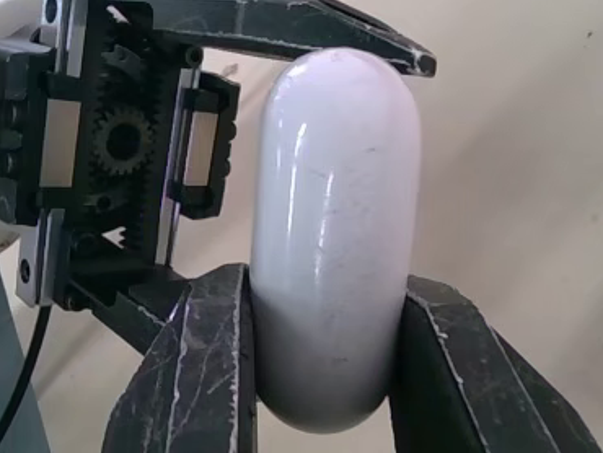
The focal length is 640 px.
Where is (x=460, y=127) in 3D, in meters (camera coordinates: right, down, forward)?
(0.052, -0.033, 0.210)

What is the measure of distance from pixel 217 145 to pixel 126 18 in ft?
0.13

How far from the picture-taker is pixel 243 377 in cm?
6.7

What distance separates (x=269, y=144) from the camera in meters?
0.08

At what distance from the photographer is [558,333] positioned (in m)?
0.16

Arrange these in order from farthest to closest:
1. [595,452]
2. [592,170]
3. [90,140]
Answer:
[592,170] → [90,140] → [595,452]

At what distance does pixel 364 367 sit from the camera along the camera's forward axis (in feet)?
0.26

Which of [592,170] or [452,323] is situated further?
[592,170]

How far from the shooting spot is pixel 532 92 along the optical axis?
20.0 cm

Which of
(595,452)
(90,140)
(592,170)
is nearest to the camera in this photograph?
(595,452)

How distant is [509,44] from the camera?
215 mm

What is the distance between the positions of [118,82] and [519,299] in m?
0.12

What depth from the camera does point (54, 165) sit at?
13.3 centimetres

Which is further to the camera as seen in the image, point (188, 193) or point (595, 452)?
point (188, 193)

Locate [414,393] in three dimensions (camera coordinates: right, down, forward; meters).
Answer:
(0.014, 0.020, 0.078)

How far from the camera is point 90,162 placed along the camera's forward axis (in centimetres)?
14.0

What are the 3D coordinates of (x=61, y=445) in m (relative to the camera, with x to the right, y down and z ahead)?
(-0.100, 0.091, 0.259)

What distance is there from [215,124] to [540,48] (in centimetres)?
11.3

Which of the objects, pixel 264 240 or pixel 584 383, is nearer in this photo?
pixel 264 240

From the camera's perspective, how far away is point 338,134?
0.247 ft

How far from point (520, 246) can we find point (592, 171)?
28 millimetres

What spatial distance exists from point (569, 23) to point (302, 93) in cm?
16.0
